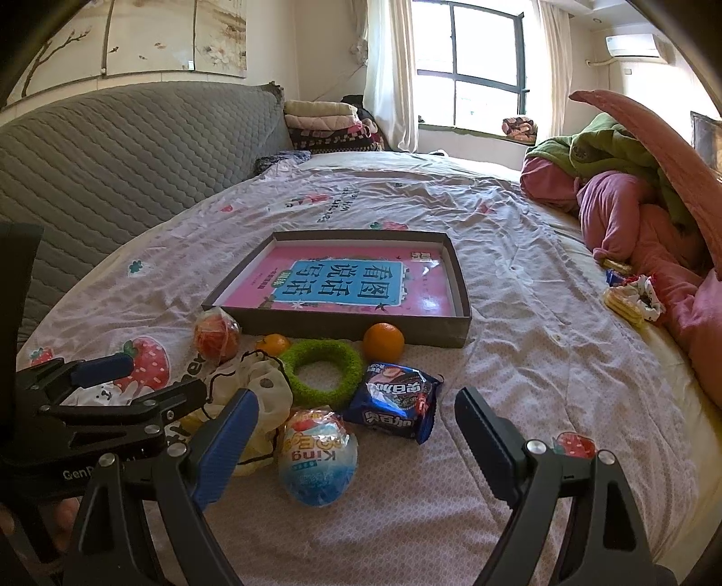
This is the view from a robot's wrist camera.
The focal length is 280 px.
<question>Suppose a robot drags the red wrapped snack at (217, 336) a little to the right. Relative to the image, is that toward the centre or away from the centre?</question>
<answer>toward the centre</answer>
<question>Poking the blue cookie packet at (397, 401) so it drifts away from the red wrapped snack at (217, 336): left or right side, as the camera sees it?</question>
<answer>left</answer>
